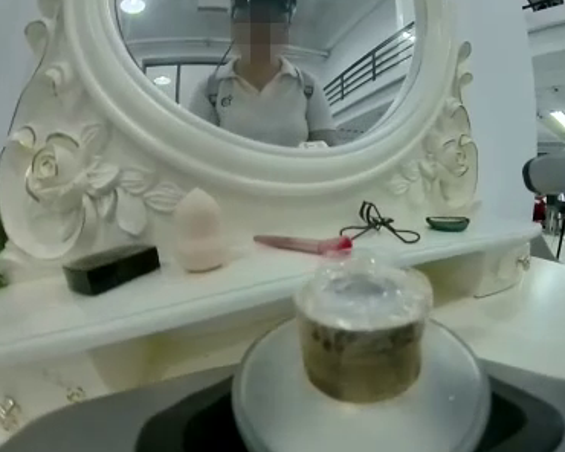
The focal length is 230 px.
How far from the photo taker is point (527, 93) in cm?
38.6

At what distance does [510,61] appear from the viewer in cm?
34.4

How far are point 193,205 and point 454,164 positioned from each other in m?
0.363

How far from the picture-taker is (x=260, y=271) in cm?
16.8

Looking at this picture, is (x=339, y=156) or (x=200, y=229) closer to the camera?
(x=200, y=229)

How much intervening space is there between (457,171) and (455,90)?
0.141m

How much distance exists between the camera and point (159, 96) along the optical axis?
0.201 m

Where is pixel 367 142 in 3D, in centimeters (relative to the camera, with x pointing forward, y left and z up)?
(25.7, -9.7, 10.2)

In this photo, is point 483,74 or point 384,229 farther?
point 483,74

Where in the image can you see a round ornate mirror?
(264, 20)

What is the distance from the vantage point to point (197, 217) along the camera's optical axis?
6.66 inches

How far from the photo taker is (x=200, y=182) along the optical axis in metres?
0.224

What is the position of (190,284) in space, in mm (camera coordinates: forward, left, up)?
(157, 64, -39)

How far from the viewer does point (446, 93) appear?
273 millimetres

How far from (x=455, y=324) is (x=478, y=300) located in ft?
0.243

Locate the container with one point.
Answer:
[359, 344]

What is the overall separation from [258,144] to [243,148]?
1.7 cm

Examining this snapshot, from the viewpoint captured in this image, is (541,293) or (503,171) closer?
(541,293)

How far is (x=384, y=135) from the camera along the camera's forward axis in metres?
0.259
